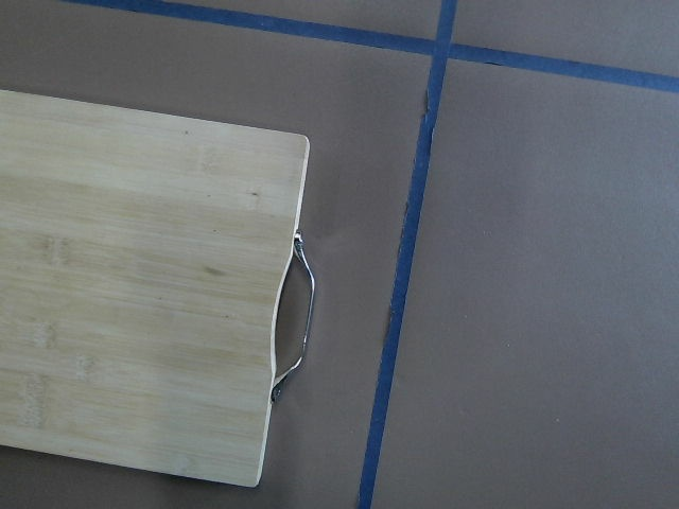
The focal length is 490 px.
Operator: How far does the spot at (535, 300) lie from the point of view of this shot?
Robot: Approximately 0.340 m
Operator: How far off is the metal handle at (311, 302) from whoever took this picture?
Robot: Approximately 0.342 m
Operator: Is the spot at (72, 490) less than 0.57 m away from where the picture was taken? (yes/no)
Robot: Yes
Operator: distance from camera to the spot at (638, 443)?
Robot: Approximately 0.341 m
